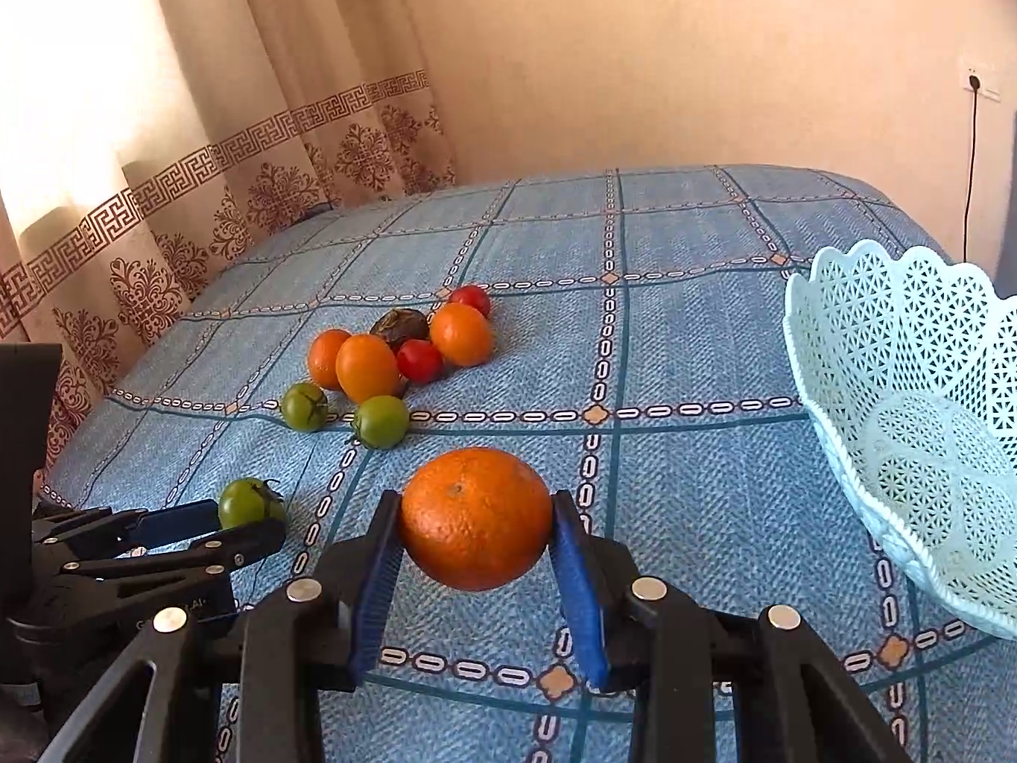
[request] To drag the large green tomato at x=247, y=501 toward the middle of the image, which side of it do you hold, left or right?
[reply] Right
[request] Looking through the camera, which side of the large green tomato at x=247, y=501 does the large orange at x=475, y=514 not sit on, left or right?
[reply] Left
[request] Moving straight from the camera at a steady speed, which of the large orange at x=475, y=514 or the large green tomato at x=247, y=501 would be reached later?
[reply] The large green tomato
